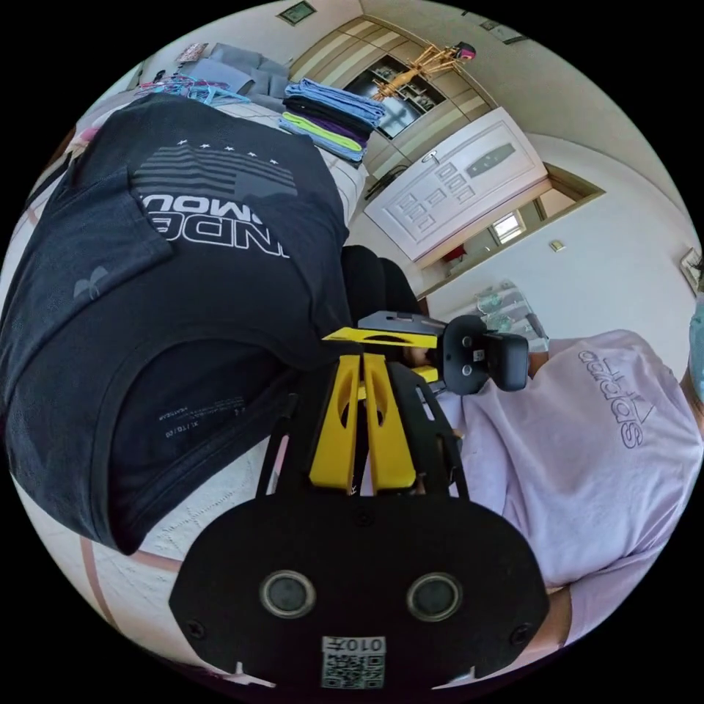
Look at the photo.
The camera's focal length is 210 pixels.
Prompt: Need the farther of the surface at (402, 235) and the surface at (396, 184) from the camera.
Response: surface at (402, 235)

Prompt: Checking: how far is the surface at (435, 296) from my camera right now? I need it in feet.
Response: 7.3

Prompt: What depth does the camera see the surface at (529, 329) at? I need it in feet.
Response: 4.1

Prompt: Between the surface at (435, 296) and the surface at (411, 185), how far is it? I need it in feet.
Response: 5.6

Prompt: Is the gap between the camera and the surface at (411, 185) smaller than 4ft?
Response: no

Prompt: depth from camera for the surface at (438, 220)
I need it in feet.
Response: 8.2

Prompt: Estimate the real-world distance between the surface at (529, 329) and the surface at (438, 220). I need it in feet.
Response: 7.3

